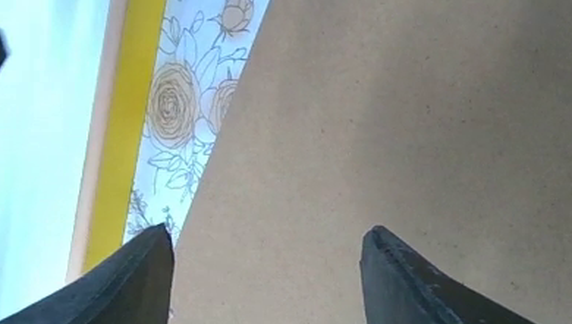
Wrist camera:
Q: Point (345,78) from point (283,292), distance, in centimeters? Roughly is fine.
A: 8 cm.
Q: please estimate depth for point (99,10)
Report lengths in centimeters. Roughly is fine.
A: 32 cm.
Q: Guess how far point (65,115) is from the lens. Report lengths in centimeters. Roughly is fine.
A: 35 cm.
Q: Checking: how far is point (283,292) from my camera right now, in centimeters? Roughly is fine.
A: 24 cm.
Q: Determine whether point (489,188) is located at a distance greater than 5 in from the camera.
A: Yes.
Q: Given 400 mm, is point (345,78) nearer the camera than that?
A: Yes.
